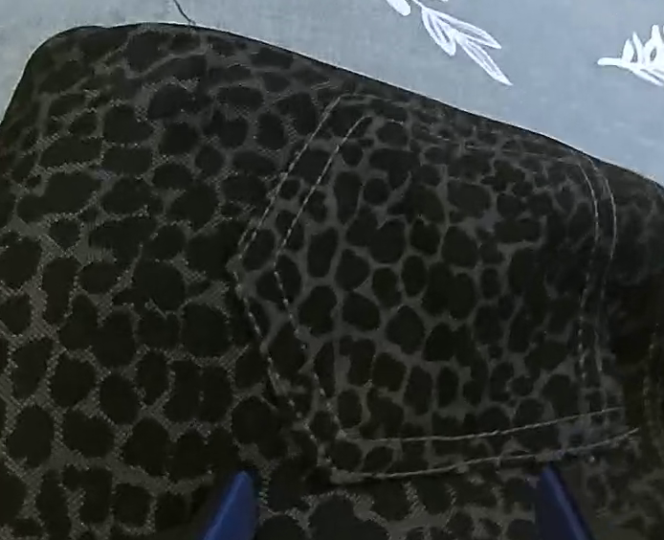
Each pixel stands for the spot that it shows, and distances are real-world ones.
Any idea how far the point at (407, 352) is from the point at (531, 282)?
About 43 mm apart.
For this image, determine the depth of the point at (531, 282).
157 mm or so.
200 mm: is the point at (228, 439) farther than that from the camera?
no
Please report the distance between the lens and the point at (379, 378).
About 138 mm.
